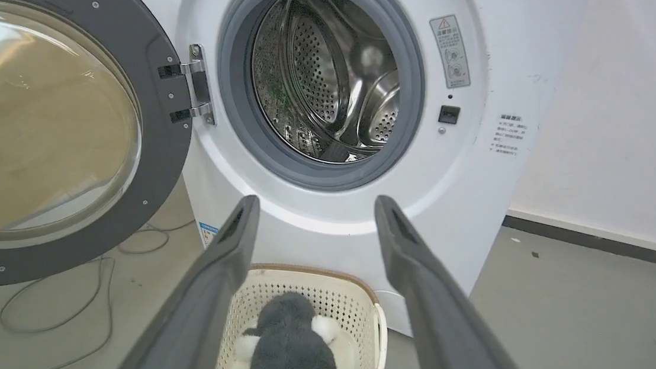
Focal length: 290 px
Question: Tell me how far into the scene the point at (341, 217) sits, measured from the camera. Answer in a sentence.
Answer: The point at (341, 217) sits about 52.0 cm away.

Question: Tell me how far into the scene the point at (604, 170) sits, measured from the camera. Answer in a sentence.
Answer: The point at (604, 170) sits about 74.0 cm away.

Question: Tell me how far into the scene the point at (579, 80) sits, measured from the camera. Answer in a sentence.
Answer: The point at (579, 80) sits about 67.6 cm away.

Question: Tell me how far into the scene the point at (561, 37) sits, measured from the camera. Answer in a sentence.
Answer: The point at (561, 37) sits about 28.0 cm away.

Question: Tell me how far into the scene the point at (224, 96) sits, measured from the camera. Answer in a sentence.
Answer: The point at (224, 96) sits about 49.3 cm away.

Question: Tell me how far into the scene the point at (481, 110) sits, measured from the camera. Answer in a sentence.
Answer: The point at (481, 110) sits about 34.7 cm away.

